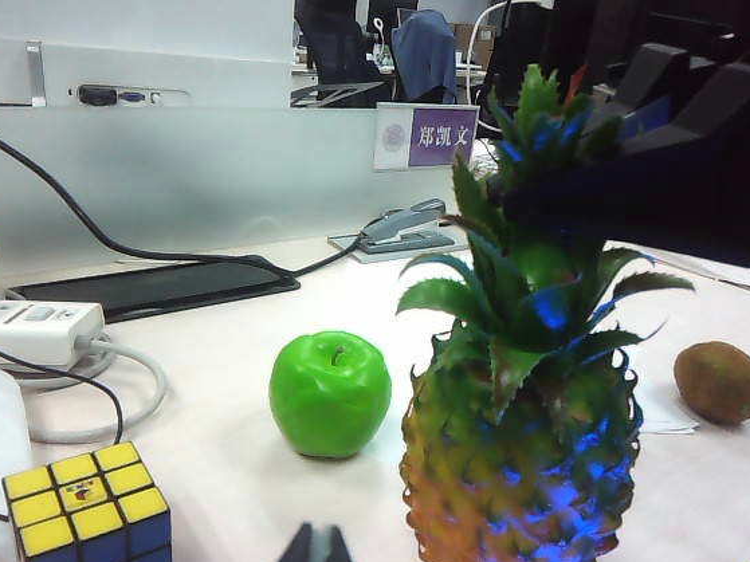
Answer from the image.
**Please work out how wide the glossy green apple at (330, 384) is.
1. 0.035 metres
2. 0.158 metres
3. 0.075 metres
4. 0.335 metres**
3. 0.075 metres

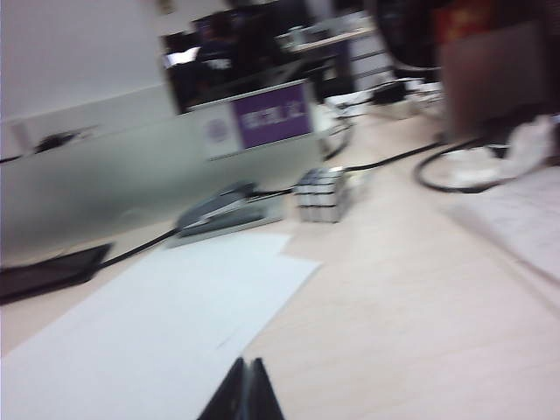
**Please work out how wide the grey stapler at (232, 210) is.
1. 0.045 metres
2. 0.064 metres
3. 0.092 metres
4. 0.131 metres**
2. 0.064 metres

